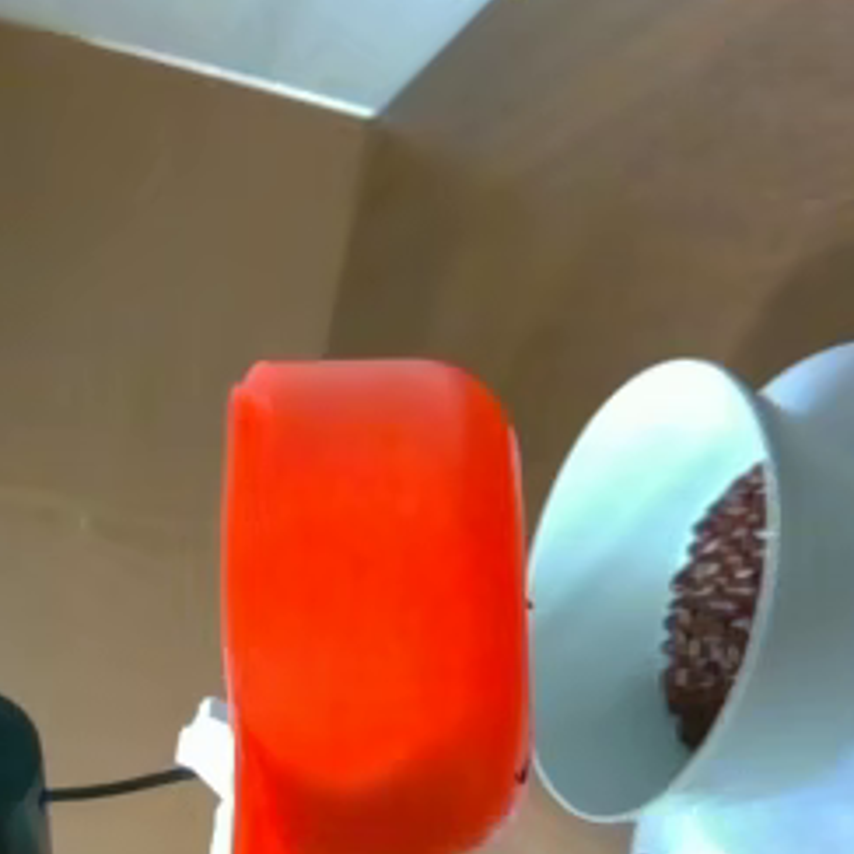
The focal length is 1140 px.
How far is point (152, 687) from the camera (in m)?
1.10
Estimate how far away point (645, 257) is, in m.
0.50
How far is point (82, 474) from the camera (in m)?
1.05
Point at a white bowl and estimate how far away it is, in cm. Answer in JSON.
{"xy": [684, 428], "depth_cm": 31.6}
